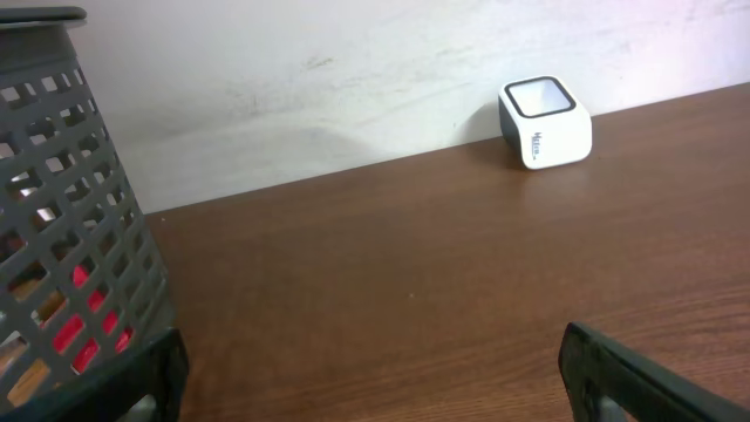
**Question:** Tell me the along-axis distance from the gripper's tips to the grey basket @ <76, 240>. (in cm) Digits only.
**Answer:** 16.3

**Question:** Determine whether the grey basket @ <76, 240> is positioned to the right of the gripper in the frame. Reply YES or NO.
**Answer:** NO

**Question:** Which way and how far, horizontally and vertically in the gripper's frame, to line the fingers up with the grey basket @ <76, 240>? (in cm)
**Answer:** 21.5 left / 6.6 down

